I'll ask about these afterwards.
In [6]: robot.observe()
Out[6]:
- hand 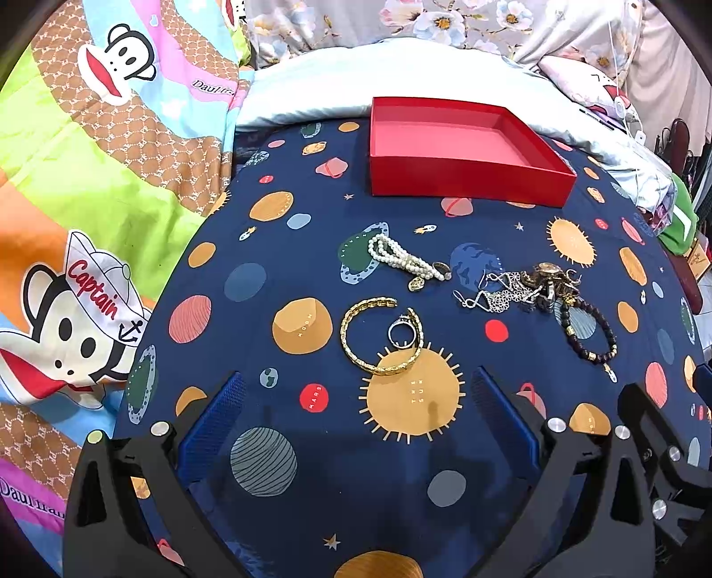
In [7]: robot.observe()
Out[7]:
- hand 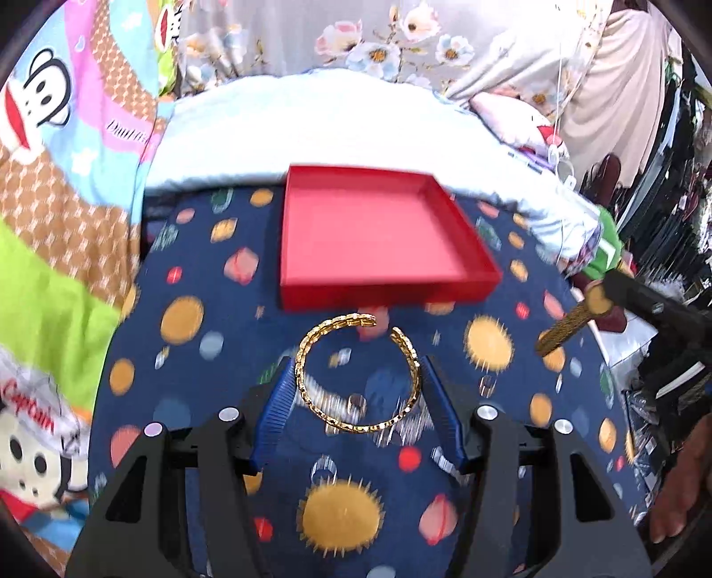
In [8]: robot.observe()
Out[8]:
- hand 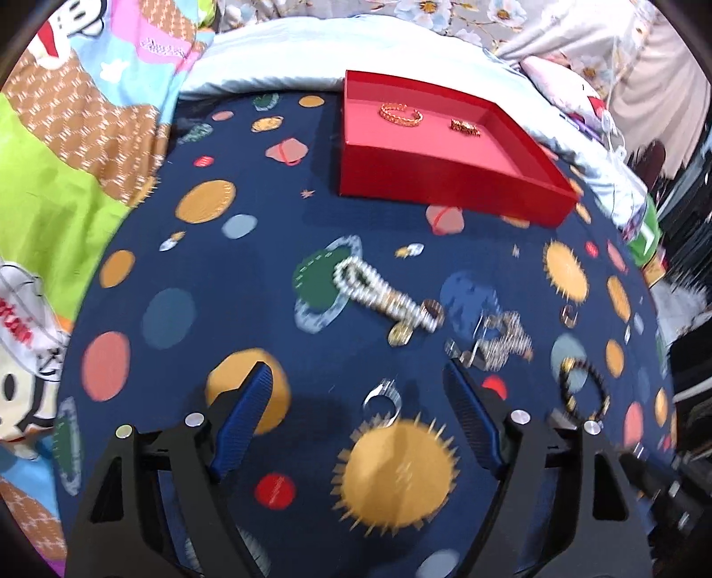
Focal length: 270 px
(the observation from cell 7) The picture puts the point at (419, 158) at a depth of 0.50 m.
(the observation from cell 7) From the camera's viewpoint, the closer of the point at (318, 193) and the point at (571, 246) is the point at (318, 193).
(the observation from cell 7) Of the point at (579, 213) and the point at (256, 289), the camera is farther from the point at (579, 213).
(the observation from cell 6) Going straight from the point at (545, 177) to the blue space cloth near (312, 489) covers 0.35 m.
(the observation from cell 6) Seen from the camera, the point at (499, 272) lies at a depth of 0.22 m.
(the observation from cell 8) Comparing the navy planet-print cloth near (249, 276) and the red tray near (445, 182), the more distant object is the red tray.
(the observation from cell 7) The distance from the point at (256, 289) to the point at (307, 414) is 0.14 m.
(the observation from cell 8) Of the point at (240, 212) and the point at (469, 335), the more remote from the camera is the point at (240, 212).
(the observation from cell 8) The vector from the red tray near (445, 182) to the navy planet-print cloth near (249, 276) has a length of 0.16 m.
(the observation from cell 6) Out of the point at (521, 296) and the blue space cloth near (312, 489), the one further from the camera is the point at (521, 296).
